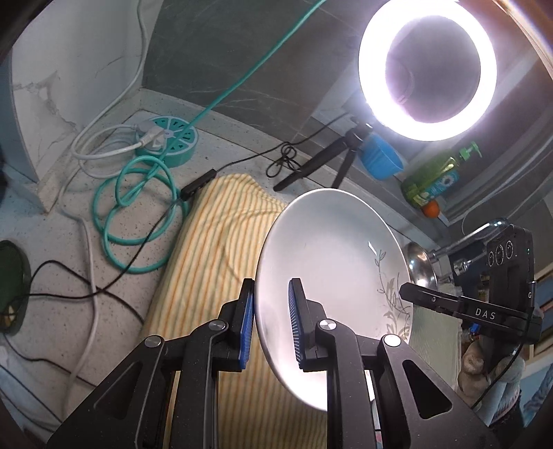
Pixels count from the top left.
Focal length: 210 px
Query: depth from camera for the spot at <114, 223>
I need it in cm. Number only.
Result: 23.1
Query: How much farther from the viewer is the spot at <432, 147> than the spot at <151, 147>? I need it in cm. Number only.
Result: 19.1
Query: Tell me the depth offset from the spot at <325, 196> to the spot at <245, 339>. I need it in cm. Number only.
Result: -9.3
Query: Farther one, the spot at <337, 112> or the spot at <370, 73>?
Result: spot at <337, 112>
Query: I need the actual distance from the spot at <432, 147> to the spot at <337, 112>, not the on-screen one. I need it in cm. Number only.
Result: 31.5
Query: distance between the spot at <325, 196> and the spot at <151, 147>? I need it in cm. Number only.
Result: 26.9
